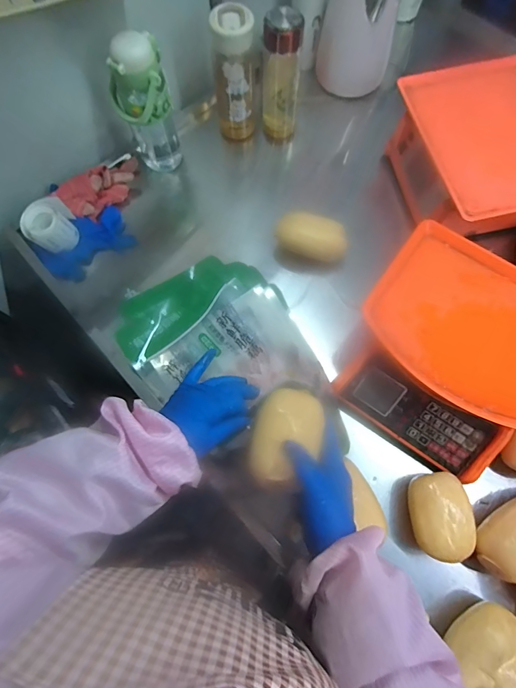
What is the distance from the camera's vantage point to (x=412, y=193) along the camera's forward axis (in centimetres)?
66.4

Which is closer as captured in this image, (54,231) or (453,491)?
(453,491)

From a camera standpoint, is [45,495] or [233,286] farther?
[233,286]

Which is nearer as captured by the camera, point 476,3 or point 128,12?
point 128,12

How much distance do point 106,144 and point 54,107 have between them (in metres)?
0.098

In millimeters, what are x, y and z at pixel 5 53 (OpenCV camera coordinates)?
(-381, -439, 571)

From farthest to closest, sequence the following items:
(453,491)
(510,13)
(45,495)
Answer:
(510,13) > (453,491) > (45,495)

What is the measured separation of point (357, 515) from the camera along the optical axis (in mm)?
494

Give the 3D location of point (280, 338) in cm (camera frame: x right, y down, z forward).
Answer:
(3.6, -0.9, 60.7)

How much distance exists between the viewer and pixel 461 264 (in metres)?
0.533

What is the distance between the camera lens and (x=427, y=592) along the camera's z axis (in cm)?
51.1

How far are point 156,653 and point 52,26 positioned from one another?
77.5 centimetres

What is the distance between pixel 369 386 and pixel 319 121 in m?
0.642

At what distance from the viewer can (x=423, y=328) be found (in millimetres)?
516

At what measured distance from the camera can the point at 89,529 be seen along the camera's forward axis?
0.348 meters

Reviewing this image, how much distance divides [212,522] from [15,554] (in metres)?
0.350

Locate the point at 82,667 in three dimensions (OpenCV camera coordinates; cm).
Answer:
(-9.0, 16.6, 19.4)

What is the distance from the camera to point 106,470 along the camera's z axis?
0.358 m

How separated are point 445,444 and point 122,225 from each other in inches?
25.53

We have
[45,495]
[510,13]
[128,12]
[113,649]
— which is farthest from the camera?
[510,13]

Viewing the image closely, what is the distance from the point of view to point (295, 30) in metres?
0.583

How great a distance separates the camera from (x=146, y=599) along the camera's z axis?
0.255 m

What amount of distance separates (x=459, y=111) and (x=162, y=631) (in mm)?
801
